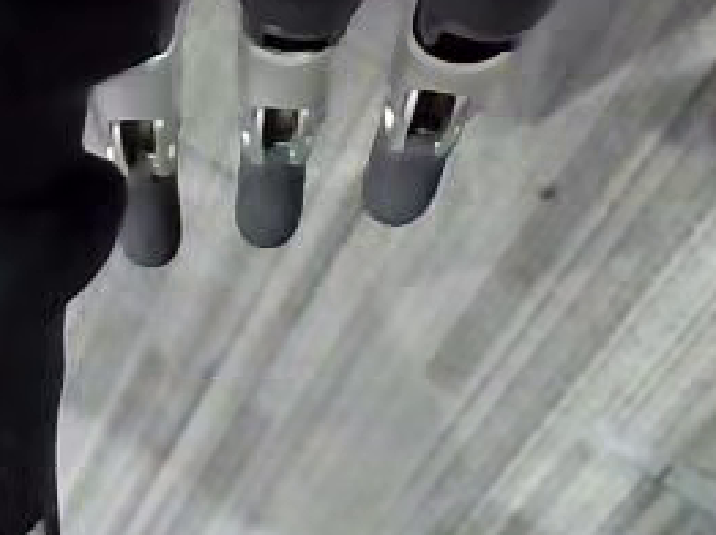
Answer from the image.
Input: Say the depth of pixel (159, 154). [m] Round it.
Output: 0.17 metres
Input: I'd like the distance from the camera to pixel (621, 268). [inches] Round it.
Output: 22 inches
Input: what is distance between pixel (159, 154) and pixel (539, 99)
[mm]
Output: 436 millimetres
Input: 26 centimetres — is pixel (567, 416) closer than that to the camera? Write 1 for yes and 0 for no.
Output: 0
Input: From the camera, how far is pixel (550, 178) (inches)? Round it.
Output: 22 inches
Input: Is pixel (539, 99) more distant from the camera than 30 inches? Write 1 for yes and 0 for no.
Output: 0
